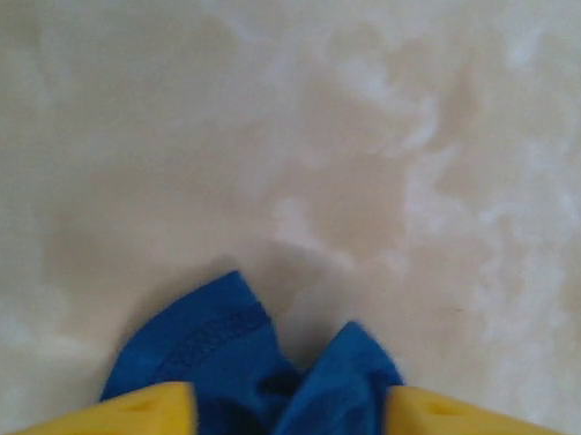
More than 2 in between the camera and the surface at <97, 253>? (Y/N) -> Y
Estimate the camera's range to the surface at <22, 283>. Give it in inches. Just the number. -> 4.3
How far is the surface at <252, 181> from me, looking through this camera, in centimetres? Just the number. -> 13.5
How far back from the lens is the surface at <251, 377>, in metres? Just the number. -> 0.117
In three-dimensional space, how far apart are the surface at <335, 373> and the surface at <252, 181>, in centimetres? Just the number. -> 5.9
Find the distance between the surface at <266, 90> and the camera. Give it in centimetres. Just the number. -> 13.7
